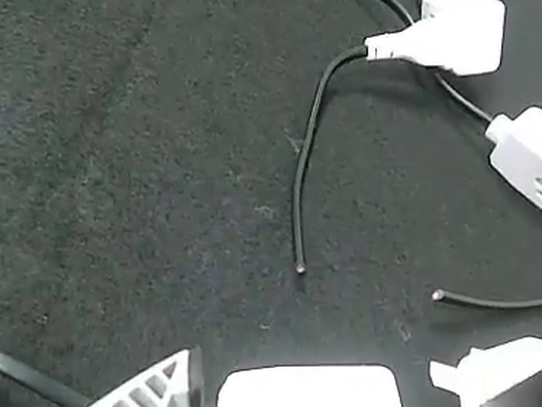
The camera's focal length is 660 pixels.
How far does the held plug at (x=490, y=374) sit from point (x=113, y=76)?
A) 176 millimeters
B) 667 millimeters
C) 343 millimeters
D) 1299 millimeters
A) 176 millimeters
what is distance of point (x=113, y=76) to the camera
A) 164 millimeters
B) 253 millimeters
B) 253 millimeters
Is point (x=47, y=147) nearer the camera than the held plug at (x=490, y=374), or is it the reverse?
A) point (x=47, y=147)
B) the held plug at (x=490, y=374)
B) the held plug at (x=490, y=374)
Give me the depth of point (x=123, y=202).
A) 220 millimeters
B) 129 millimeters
A) 220 millimeters
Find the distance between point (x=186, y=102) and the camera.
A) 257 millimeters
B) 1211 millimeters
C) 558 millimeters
A) 257 millimeters
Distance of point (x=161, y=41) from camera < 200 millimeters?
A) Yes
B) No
B) No
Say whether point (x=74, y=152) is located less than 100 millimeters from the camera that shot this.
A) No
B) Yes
A) No
